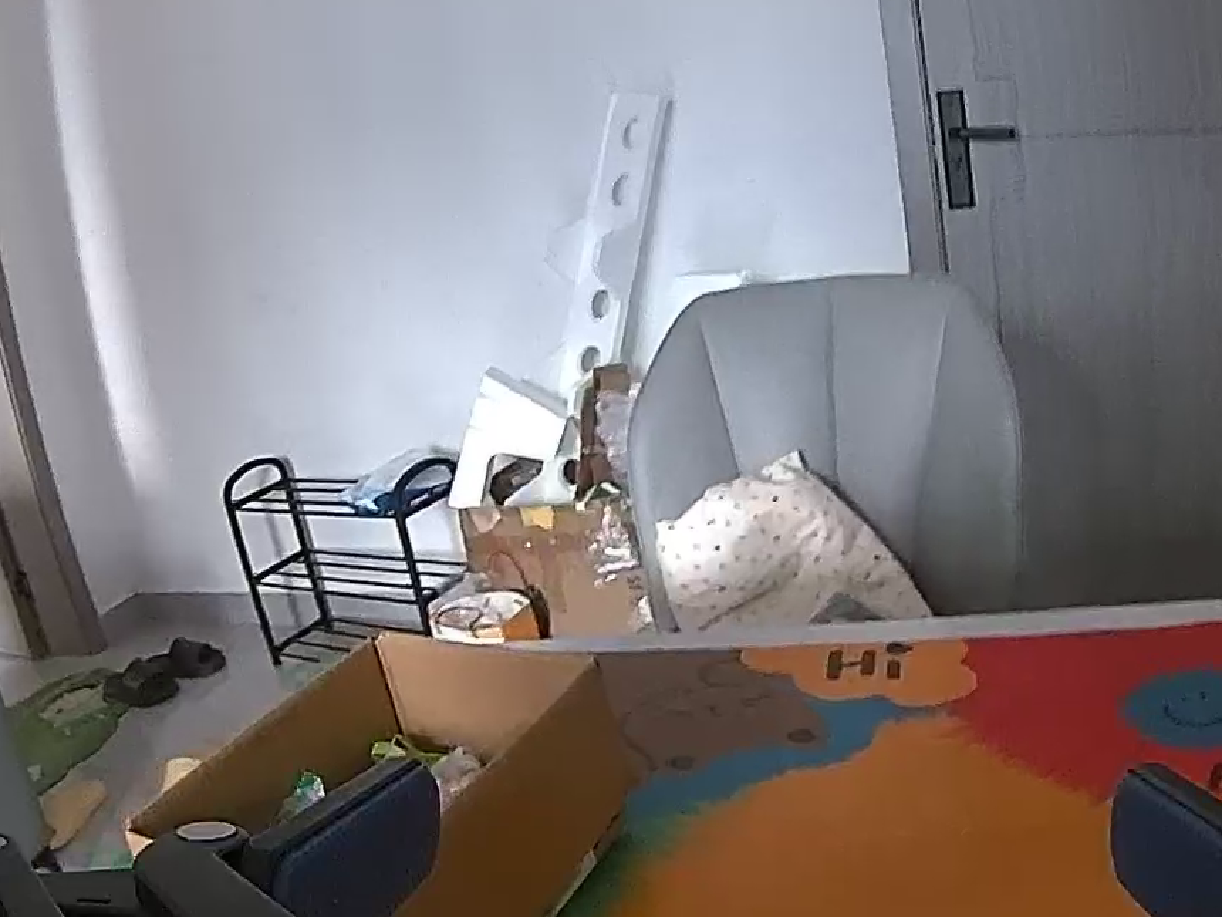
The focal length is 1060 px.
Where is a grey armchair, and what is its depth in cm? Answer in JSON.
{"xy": [874, 373], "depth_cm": 127.2}
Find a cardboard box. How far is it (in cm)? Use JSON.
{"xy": [526, 829], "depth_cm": 45.1}
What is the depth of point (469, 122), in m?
2.15
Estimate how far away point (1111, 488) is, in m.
2.15
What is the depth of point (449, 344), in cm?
233.7
